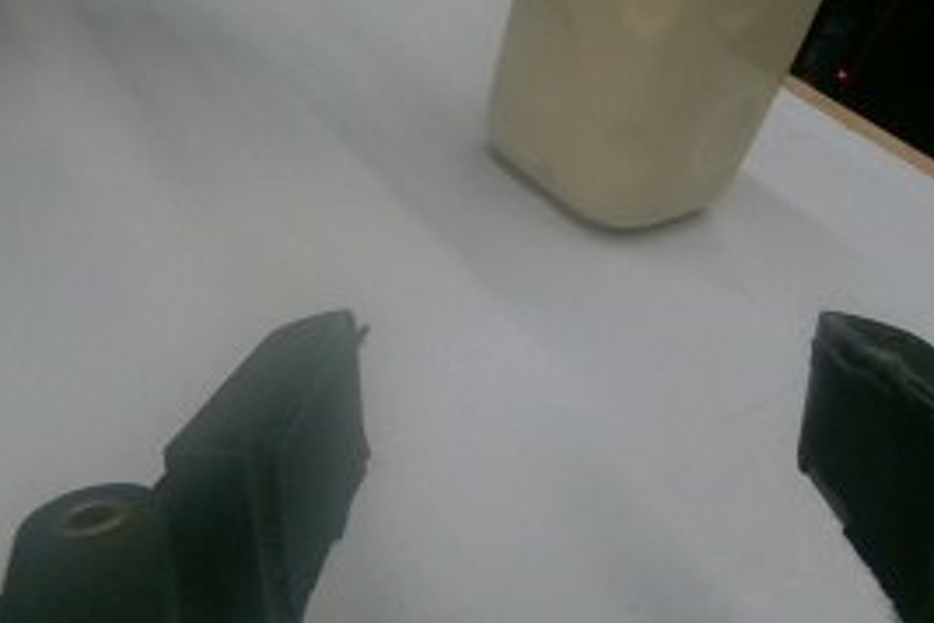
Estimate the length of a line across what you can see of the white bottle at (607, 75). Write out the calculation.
Physical span ≈ 9.9 cm
Endpoints: (494, 75), (785, 75)
Span in pixels = 785 − 494 = 291 px
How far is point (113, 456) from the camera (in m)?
0.151
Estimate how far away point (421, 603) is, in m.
0.145
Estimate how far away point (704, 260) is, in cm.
27.6
